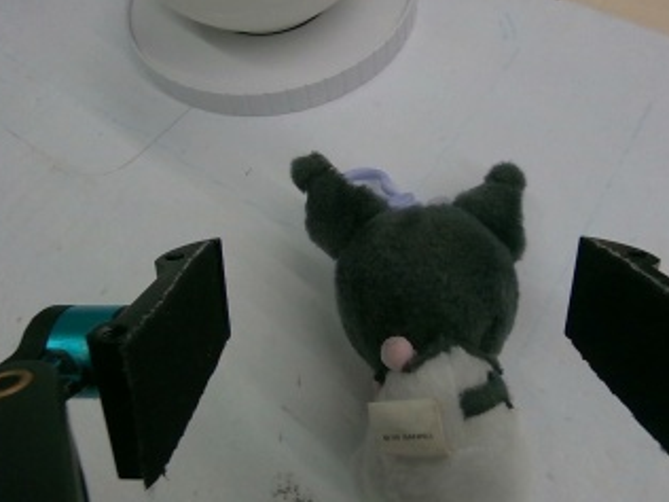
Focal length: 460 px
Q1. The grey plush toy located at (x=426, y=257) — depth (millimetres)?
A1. 141 mm.

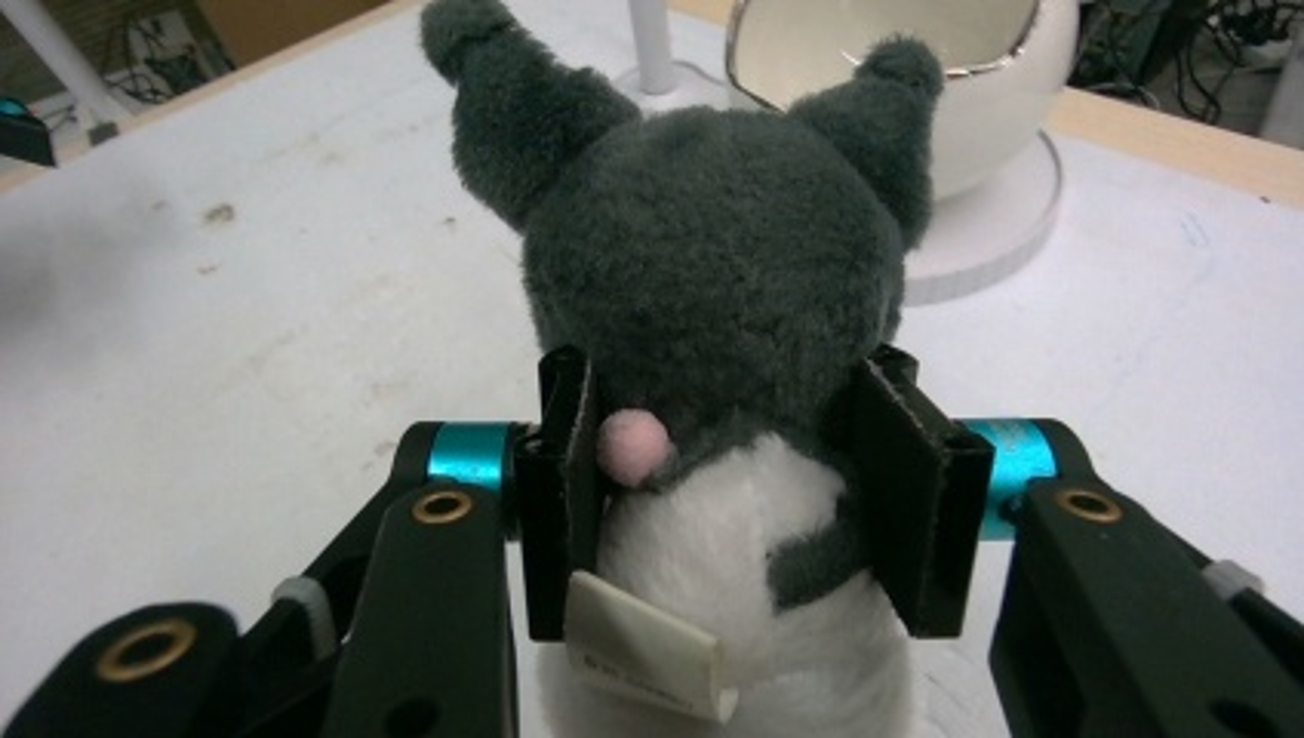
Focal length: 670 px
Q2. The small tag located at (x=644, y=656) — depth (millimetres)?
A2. 70 mm.

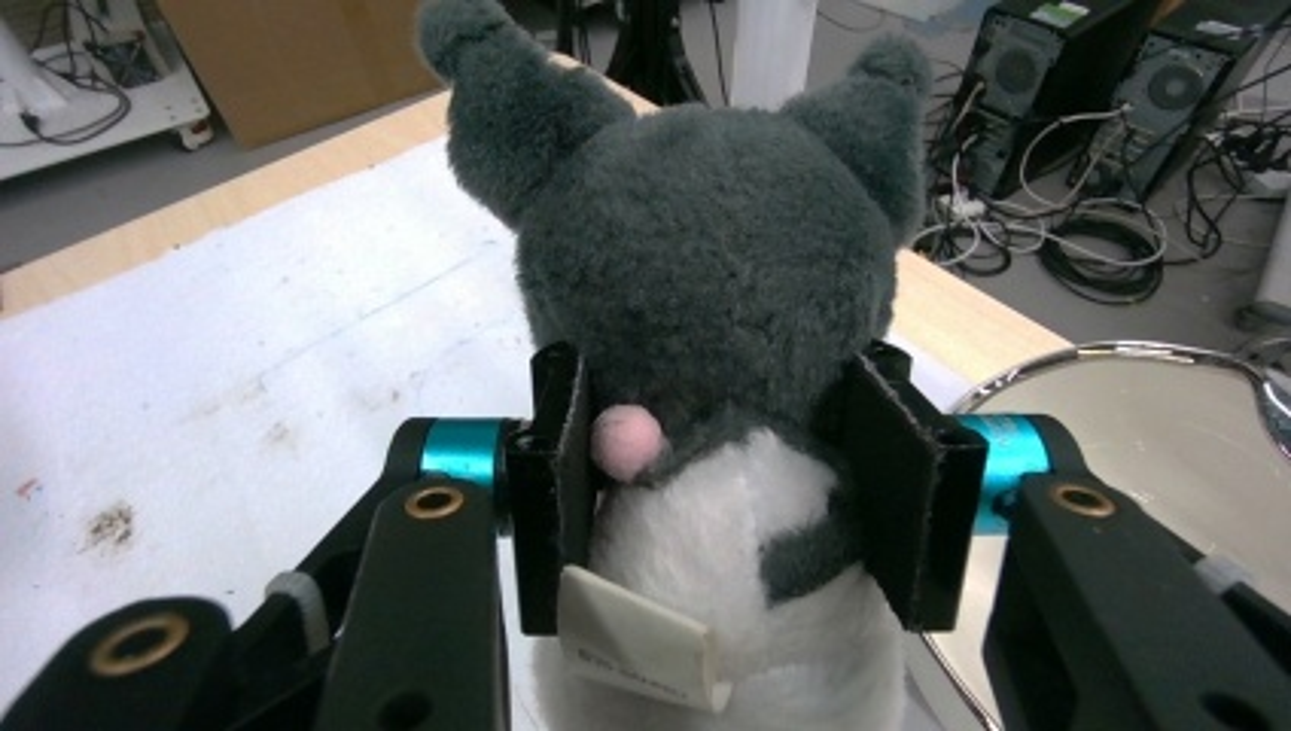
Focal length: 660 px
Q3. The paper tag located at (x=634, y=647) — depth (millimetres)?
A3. 70 mm.

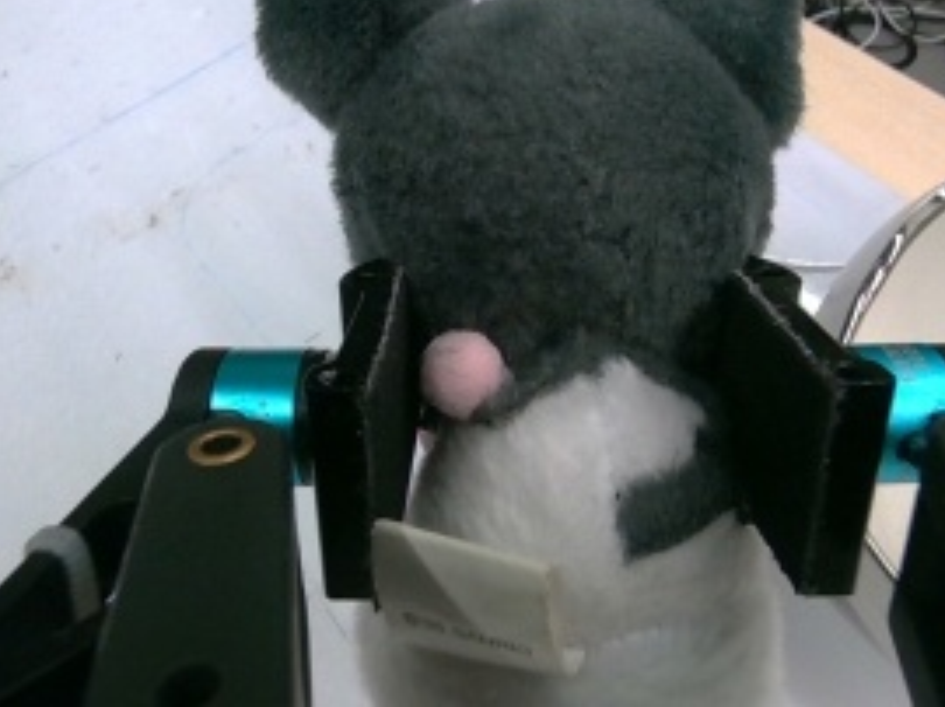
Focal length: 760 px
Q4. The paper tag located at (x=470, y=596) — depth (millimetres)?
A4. 70 mm.

